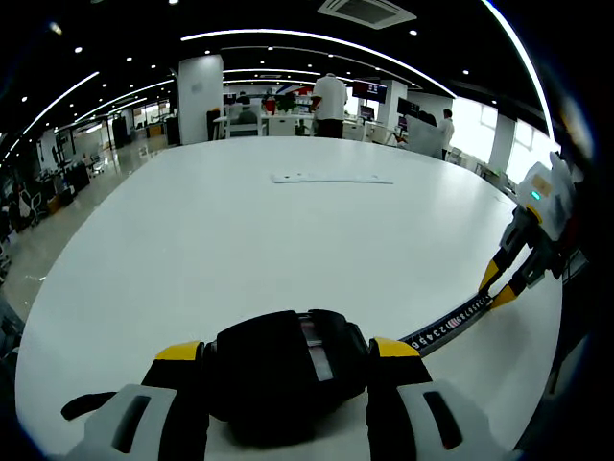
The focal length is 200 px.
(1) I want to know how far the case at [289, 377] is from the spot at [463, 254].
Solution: around 32.5 cm
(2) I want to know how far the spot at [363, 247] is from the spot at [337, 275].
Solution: around 6.2 cm
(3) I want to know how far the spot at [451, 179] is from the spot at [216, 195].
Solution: around 81.2 cm
